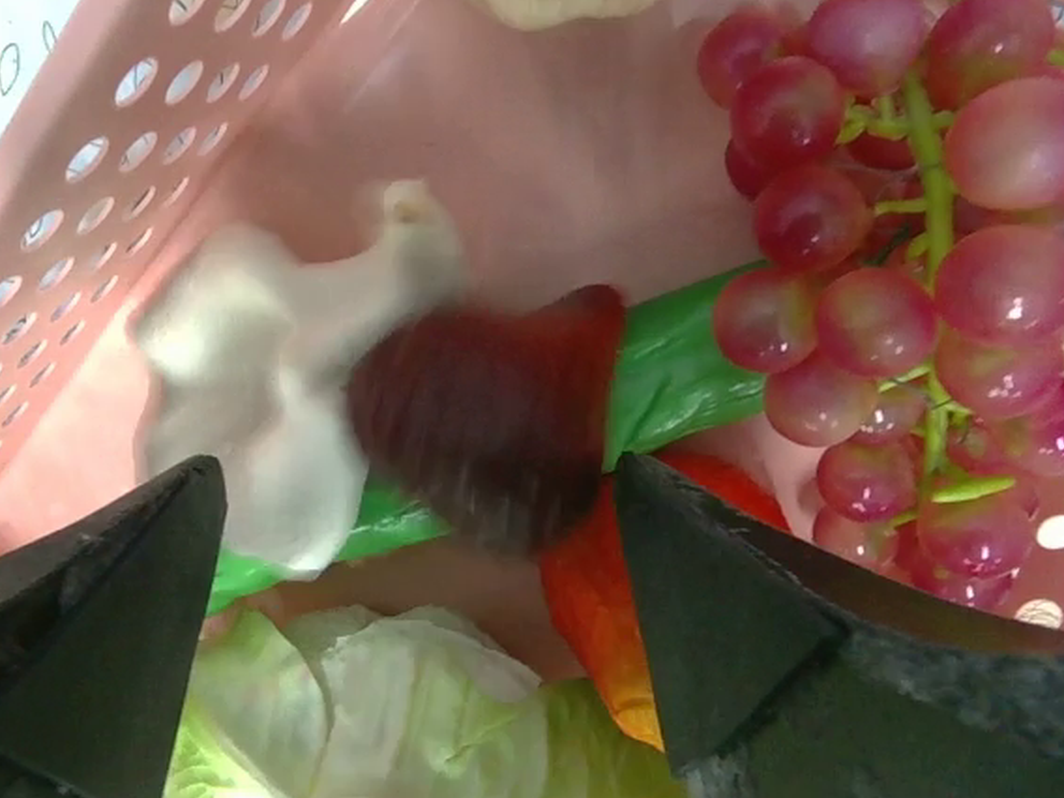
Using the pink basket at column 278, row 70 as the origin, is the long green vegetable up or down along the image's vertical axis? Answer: down
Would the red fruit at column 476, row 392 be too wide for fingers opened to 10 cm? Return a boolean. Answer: false
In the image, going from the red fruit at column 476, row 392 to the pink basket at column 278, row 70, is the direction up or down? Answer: up
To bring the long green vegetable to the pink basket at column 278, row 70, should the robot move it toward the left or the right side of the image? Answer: left
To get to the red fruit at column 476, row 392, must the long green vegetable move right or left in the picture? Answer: left
